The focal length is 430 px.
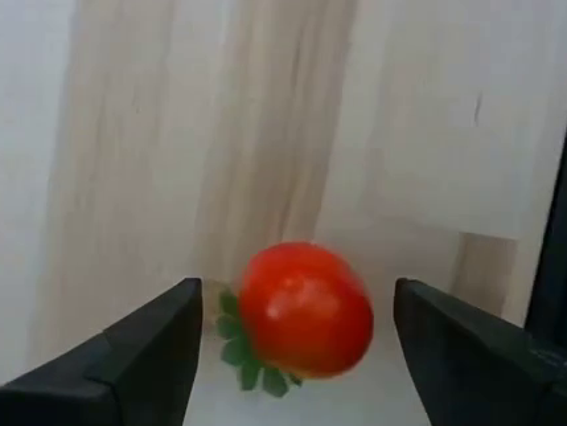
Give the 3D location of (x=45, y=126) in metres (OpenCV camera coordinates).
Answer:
(-0.068, -0.025, 0.119)

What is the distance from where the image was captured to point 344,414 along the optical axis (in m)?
0.125

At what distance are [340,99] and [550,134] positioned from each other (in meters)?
0.059

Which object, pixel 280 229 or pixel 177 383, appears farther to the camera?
pixel 280 229

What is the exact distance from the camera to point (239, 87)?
0.120 meters

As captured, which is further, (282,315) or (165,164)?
(165,164)

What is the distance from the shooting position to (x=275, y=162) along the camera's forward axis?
4.76 inches

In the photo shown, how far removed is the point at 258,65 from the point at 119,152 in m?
0.046

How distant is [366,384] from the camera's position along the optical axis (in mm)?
125

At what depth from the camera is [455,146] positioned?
0.122 meters

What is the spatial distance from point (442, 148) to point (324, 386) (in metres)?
0.076

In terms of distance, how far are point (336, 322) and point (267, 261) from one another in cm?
2.1

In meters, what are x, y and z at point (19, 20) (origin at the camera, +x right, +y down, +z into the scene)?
(-0.075, -0.055, 0.118)

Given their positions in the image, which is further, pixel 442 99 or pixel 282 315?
pixel 442 99

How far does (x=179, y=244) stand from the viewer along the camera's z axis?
0.400 ft

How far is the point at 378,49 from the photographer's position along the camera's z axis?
0.120 m

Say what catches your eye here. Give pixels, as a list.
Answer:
- green leafy cap (249, 373)

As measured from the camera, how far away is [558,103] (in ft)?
0.398
